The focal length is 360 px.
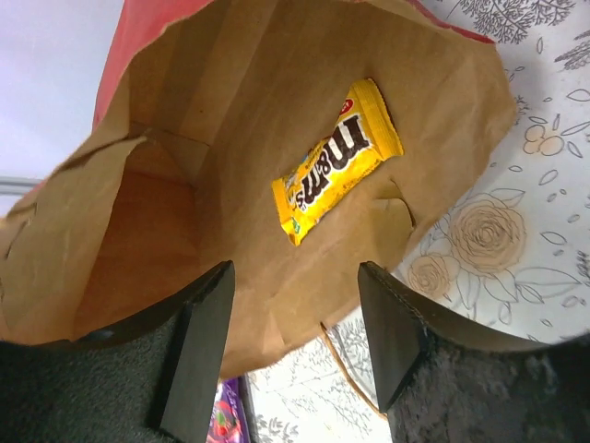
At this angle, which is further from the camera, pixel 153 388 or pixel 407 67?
pixel 407 67

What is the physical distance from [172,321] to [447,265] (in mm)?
163

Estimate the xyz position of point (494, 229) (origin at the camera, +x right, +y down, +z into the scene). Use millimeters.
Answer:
(100, 2, 183)

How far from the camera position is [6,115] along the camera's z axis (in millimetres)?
548

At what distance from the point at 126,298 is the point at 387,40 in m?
0.272

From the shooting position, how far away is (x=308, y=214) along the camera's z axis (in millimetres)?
264

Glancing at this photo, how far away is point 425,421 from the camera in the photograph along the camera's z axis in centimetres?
7.5

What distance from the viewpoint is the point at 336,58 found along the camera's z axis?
260 mm

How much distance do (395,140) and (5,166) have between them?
30.18 inches

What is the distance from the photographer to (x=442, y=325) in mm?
81

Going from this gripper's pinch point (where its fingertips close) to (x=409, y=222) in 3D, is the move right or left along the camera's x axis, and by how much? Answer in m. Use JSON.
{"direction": "right", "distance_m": 0.067}

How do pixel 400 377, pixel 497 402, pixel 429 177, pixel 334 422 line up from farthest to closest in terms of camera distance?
pixel 334 422 → pixel 429 177 → pixel 400 377 → pixel 497 402

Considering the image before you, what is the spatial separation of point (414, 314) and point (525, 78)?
15.0 centimetres

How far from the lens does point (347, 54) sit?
252 mm

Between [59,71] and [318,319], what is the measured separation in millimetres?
494

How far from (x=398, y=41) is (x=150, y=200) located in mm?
286

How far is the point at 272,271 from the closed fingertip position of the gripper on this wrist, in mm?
171

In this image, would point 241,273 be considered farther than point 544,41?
Yes

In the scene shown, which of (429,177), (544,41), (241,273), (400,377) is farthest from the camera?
(241,273)

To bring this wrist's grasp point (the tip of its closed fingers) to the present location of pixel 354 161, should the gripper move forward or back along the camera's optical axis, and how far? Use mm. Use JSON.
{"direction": "forward", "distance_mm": 76}

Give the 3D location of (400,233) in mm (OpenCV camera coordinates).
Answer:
(62, 5, 219)

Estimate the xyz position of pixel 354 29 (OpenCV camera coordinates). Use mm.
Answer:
(38, -133, 243)

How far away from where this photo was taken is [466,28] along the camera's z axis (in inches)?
7.71

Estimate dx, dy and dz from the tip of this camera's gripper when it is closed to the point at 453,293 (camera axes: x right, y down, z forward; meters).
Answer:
(0.087, 0.019, 0.050)

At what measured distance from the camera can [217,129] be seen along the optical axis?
40.1cm

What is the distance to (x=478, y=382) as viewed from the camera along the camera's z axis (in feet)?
0.171

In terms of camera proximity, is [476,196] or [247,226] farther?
[247,226]
